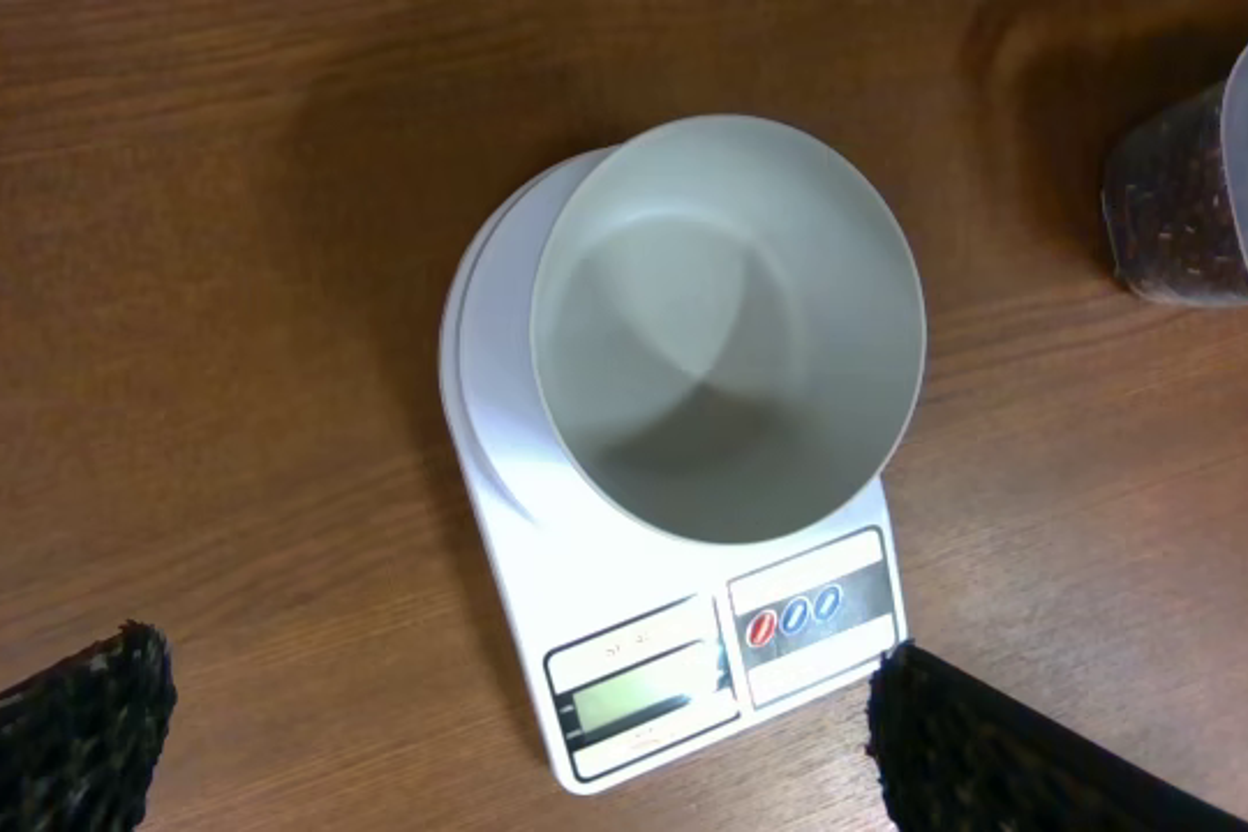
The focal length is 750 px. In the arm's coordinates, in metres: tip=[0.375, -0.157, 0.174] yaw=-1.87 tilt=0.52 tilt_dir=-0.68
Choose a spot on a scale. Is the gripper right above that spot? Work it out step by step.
Scale: pixel (680, 639)
Where the gripper would land: (429, 519)
Gap right in the picture ≈ 0.091 m
Gap up in the picture ≈ -0.043 m
Picture right, in the arm's axes = (cos(yaw), sin(yaw)) = (cos(-1.87), sin(-1.87)) = (-0.295, -0.956)
Picture up, in the arm's axes = (-sin(yaw), cos(yaw)) = (0.956, -0.295)
Move = gap right × picture right + gap up × picture up = 0.091 × (-0.295, -0.956) + (-0.043) × (0.956, -0.295) = (-0.068, -0.074) m
Goal = tip + move = (0.375, -0.157) + (-0.068, -0.074) = (0.307, -0.231) m
Distance to move = √((-0.068)² + (-0.074)²) = 0.100 m
Lined up (within 0.02 m)? 0.100 ≥ 0.02, so no
